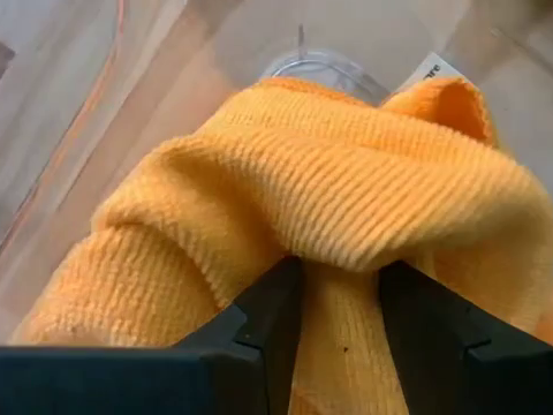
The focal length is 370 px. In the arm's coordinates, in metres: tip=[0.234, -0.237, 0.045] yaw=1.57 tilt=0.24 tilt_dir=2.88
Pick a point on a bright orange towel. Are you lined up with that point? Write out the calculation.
Bright orange towel: at (331, 197)
Where the gripper would land: (344, 275)
Gap right in the image ~ -0.007 m
Gap up in the image ~ 0.025 m
Image right, in the arm's axes = (cos(yaw), sin(yaw)) = (cos(1.57), sin(1.57)) = (0.001, 1.000)
Image up, in the arm's axes = (-sin(yaw), cos(yaw)) = (-1.000, 0.001)
Move = gap right * image right + gap up * image up = -0.007 * (0.001, 1.000) + 0.025 * (-1.000, 0.001) = (-0.025, -0.007) m
Target = tip + move = (0.234, -0.237) + (-0.025, -0.007) = (0.209, -0.244) m
Distance to move = sqrt((-0.025)**2 + (-0.007)**2) = 0.026 m
Lined up (within 0.02 m)? 0.026 >= 0.02, so no
